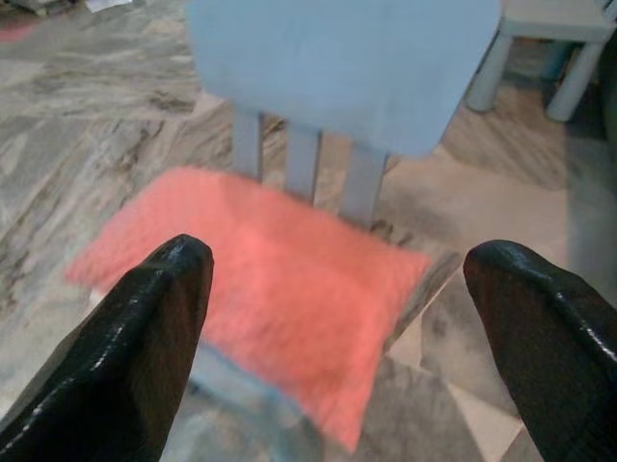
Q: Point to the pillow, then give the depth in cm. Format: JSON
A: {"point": [260, 260], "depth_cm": 44.5}
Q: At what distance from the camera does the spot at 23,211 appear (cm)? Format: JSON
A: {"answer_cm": 102.0}
